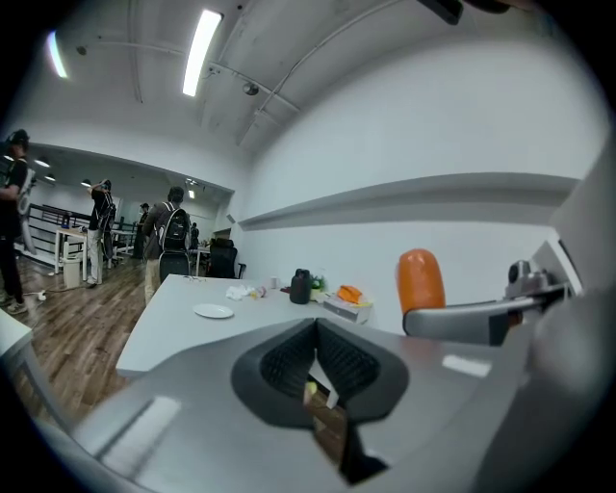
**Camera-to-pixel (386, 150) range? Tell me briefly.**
Close to 66.6 cm.

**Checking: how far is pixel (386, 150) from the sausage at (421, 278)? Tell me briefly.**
That's roughly 85.3 cm.

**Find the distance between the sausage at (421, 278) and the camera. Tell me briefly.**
The depth is 11.0 cm.

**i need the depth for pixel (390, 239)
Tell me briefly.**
That's 75.5 cm.

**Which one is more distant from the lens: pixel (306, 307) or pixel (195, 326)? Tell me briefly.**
Pixel (306, 307) is farther.

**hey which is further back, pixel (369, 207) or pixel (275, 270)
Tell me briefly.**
My answer is pixel (275, 270).

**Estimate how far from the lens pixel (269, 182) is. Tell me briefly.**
Maybe 175.1 cm.

